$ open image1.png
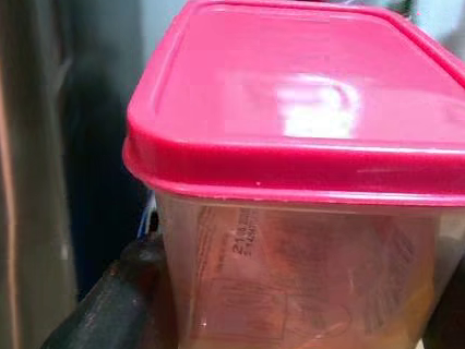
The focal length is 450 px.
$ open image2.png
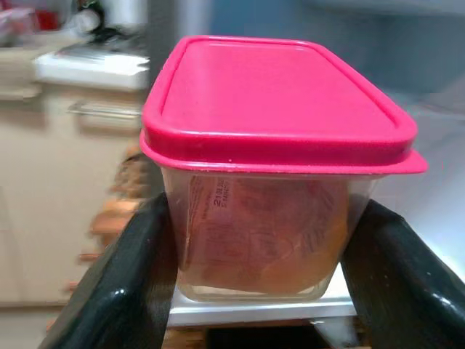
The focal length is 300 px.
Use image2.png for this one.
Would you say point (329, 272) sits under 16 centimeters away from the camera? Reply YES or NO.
YES.

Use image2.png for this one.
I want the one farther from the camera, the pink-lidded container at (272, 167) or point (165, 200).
Looks like point (165, 200).

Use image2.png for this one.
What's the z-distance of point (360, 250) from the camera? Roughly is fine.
8 centimeters from the camera.

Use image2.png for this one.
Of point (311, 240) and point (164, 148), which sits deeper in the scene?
Point (311, 240) is more distant.

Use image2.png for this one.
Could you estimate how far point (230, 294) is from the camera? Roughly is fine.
About 10 centimeters from the camera.

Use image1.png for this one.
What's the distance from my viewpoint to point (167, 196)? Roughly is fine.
The camera is 6 centimeters from point (167, 196).

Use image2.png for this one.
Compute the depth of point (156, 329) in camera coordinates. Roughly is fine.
Roughly 7 centimeters from the viewpoint.

